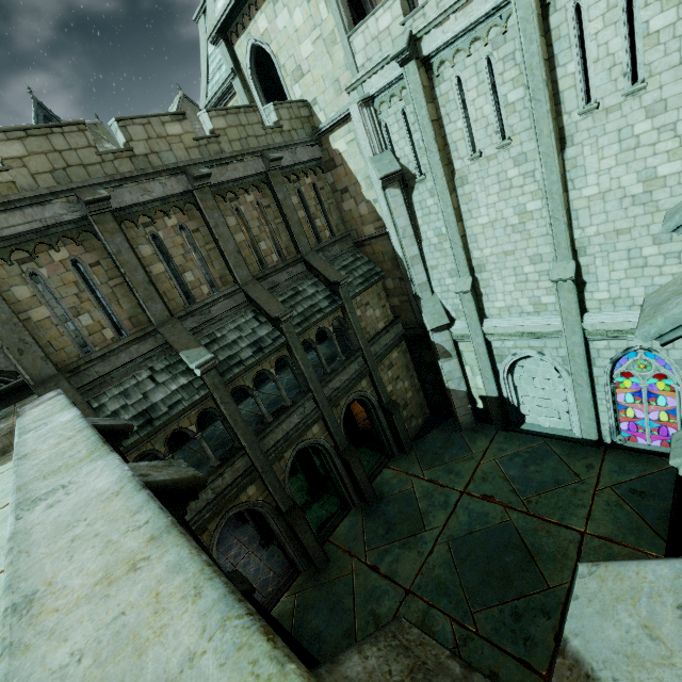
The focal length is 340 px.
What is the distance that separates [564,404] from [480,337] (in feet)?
14.2

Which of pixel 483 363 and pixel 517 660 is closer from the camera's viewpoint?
pixel 517 660

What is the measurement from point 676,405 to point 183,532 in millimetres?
15414

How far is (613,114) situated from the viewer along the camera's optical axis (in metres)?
9.09

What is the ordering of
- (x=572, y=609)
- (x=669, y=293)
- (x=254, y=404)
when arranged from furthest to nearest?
(x=254, y=404) → (x=669, y=293) → (x=572, y=609)

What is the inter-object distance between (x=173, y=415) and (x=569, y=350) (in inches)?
519

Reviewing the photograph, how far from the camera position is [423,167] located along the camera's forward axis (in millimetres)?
12992

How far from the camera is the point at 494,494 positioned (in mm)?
13070

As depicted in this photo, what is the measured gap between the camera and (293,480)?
18500 millimetres

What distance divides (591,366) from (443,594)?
9139 millimetres

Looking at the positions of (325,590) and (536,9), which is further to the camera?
(325,590)

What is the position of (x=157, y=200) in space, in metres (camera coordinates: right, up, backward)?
(-5.73, 4.37, -10.62)

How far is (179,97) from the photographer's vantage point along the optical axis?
43125mm

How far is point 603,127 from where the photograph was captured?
9.32 metres

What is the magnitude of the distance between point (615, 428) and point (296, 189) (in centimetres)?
1561

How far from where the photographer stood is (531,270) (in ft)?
39.6

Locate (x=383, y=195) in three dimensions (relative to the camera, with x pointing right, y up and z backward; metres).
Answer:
(1.73, 5.98, -14.01)

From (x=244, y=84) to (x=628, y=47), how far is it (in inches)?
580

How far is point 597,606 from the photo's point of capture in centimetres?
140

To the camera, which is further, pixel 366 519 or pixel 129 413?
pixel 366 519

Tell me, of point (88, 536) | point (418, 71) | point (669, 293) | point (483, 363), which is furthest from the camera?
point (483, 363)

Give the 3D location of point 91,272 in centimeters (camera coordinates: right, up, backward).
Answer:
(-701, 193, -957)

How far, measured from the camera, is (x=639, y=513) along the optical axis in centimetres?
1065
